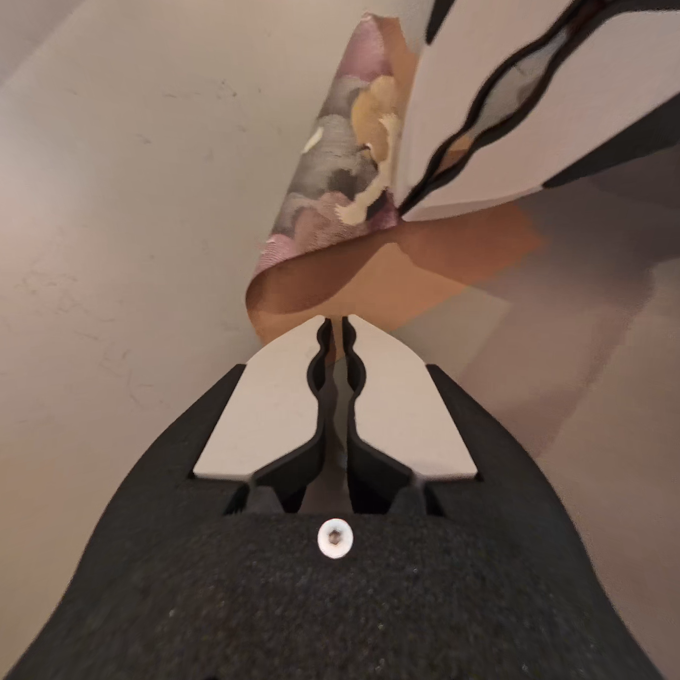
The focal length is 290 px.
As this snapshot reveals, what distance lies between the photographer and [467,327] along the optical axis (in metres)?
0.146

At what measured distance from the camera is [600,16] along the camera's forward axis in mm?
72

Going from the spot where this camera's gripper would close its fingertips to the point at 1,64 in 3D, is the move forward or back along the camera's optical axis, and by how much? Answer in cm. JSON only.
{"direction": "forward", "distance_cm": 2.5}

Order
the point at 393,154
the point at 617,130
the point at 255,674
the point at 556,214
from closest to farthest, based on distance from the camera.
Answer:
the point at 255,674, the point at 617,130, the point at 393,154, the point at 556,214

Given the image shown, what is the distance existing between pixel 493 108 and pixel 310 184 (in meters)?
0.127

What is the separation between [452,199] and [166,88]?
178 mm

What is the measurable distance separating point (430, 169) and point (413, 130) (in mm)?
16

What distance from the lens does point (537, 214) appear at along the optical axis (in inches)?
6.04

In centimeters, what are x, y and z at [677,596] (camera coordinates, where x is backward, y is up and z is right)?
(-12.8, -11.5, 15.1)

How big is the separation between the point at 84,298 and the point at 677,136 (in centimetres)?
23.9

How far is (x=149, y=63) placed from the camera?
168 mm

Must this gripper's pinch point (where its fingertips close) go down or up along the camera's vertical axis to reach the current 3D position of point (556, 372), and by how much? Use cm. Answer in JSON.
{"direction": "down", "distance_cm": 2.6}

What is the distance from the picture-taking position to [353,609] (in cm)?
4.1

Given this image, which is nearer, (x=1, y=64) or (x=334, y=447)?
(x=334, y=447)

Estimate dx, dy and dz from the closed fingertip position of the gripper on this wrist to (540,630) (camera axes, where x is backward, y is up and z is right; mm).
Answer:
(104, -50, 29)

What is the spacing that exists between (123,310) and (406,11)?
0.780 ft

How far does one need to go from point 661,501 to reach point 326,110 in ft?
0.766

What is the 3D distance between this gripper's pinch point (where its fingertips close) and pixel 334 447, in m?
0.063

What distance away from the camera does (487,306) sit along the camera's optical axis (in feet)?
0.483

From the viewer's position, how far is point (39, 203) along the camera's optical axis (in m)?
0.157

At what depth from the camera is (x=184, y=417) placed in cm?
7.6

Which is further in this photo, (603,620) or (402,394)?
(402,394)

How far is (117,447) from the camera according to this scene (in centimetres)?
14.0

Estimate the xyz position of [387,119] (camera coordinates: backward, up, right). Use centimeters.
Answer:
(-12.7, 9.8, 2.1)

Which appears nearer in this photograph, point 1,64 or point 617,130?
point 617,130

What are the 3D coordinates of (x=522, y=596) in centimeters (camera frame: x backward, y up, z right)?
(-4.3, -3.8, 2.7)

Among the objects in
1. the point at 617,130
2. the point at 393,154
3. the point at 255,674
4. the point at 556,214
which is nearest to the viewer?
the point at 255,674
